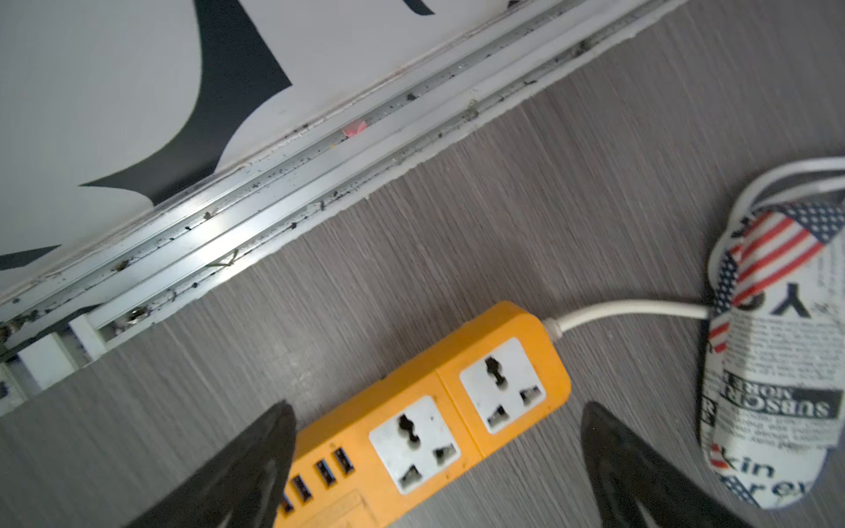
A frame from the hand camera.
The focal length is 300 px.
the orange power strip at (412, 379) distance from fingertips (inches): 1.5
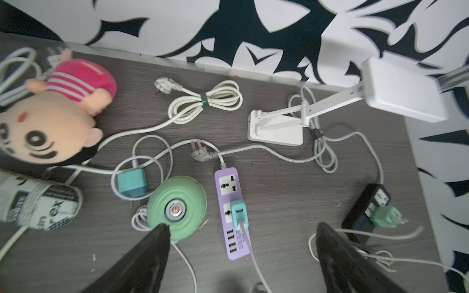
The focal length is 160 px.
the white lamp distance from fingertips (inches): 11.5
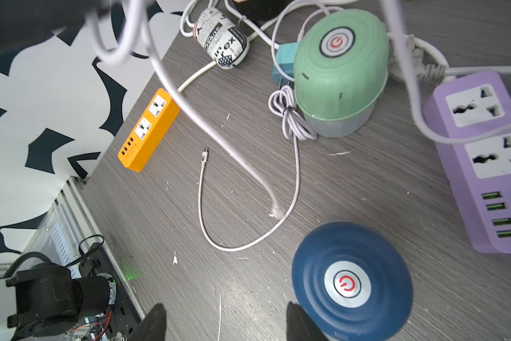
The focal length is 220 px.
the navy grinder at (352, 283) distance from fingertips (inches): 4.1
